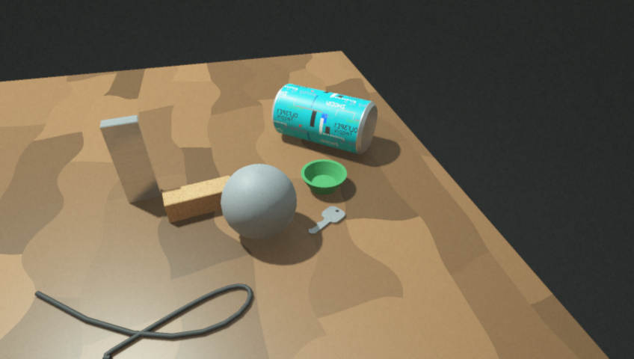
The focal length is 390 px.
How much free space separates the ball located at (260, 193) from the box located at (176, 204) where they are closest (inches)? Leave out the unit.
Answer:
0.4
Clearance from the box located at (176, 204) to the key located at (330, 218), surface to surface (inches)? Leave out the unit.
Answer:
3.3
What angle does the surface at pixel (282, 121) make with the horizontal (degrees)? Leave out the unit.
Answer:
89
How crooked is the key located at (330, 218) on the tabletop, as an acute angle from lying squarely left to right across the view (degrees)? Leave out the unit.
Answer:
48
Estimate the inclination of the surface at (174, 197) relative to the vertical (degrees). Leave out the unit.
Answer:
90
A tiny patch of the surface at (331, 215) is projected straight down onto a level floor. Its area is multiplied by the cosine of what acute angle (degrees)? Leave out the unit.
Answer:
0
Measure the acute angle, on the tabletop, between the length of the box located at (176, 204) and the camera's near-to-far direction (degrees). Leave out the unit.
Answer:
67
